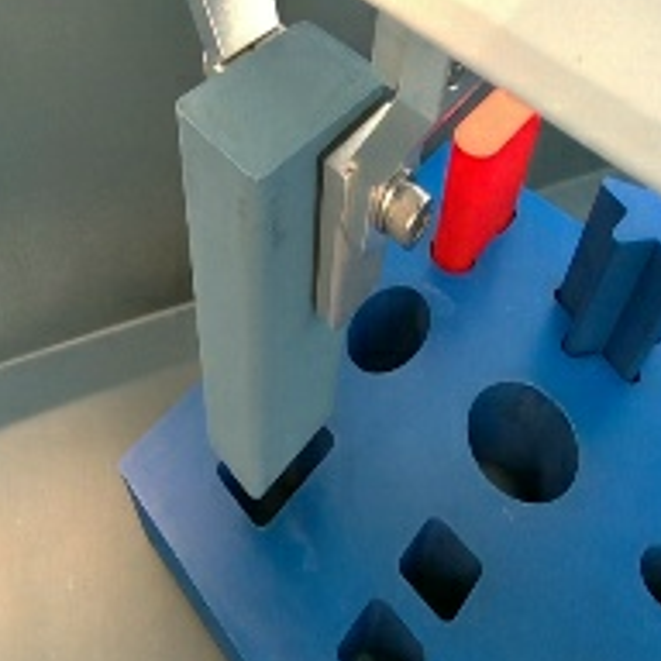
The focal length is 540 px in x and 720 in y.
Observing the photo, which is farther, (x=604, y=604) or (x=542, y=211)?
(x=542, y=211)

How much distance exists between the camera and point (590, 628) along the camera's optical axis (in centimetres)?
18.8

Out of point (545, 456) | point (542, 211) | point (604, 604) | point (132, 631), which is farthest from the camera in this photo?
point (542, 211)

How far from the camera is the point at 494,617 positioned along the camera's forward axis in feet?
0.615

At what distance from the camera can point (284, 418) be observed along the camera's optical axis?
163mm

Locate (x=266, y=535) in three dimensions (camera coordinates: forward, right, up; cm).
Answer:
(19.8, -2.4, -5.7)

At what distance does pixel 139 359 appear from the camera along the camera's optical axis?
0.978 ft

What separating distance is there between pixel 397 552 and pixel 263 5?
143 mm

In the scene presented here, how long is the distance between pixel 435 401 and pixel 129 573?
0.150 metres

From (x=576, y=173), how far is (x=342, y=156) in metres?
0.327

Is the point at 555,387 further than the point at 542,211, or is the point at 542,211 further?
the point at 542,211

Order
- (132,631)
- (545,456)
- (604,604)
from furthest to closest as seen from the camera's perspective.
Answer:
(545,456), (132,631), (604,604)

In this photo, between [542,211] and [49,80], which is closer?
[49,80]

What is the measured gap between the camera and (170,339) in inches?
12.04

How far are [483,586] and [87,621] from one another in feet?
0.548

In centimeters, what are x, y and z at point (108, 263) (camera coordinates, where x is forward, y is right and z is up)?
(29.4, -12.6, 2.9)

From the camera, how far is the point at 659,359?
247mm

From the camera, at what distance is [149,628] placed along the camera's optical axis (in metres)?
0.226

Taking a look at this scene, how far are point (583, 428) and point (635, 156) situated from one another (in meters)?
0.177

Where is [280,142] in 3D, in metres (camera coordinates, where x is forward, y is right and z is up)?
(0.109, -0.010, 0.029)

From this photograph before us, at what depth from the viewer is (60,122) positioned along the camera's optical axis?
25.8cm

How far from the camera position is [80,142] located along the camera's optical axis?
265 millimetres

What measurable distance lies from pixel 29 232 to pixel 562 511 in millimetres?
270
